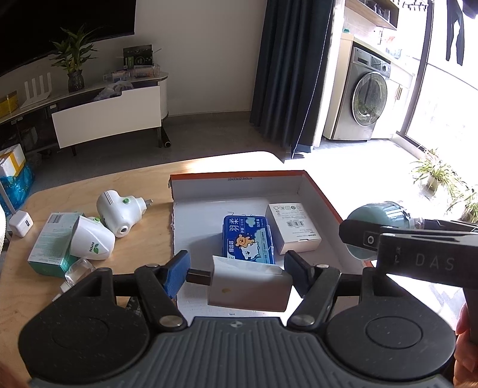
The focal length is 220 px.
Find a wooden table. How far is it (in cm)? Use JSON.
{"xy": [143, 185], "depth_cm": 38.0}
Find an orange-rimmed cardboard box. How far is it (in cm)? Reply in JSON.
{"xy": [236, 187], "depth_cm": 36.0}
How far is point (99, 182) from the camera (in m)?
0.38
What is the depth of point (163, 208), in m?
0.34
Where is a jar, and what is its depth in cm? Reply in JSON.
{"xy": [373, 211], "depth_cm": 13.6}
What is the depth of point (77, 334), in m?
0.04
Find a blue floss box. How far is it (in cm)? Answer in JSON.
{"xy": [247, 235], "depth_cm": 26.6}
